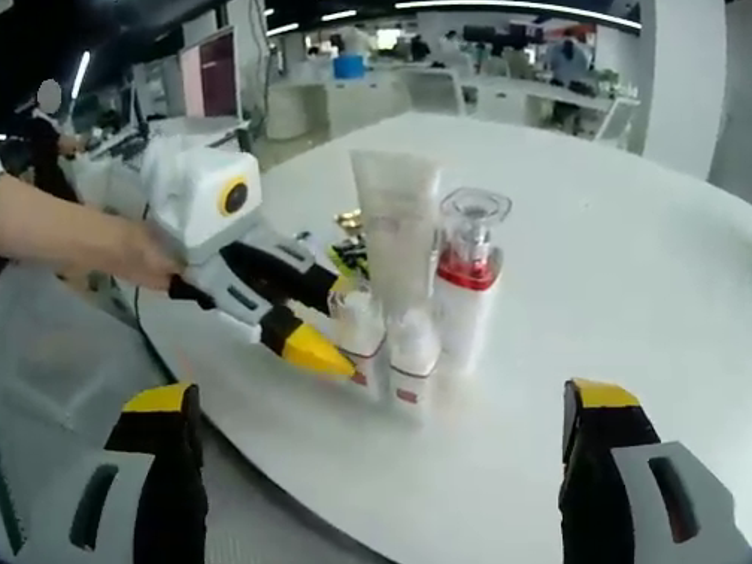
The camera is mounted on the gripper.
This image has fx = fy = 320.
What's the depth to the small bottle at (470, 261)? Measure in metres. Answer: 0.184
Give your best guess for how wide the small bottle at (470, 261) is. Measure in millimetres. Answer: 37
